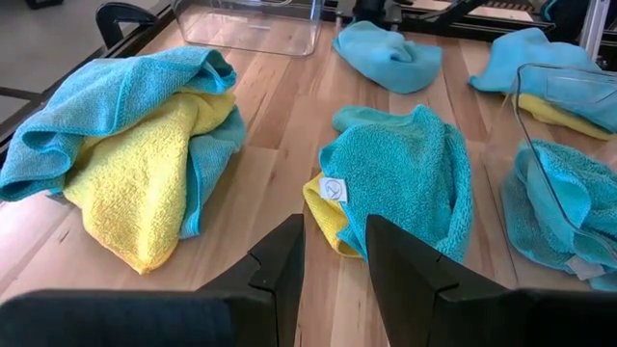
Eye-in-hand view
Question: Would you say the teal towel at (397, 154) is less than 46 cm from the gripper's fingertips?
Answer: Yes

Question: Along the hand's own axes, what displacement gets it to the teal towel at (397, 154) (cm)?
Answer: right 6.7, down 2.2 and forward 17.4

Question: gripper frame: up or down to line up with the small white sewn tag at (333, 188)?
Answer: down

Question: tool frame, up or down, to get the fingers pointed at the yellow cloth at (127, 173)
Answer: down

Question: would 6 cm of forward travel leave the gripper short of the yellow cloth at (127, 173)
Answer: Yes

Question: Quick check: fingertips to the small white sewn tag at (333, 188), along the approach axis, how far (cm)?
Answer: 16.2

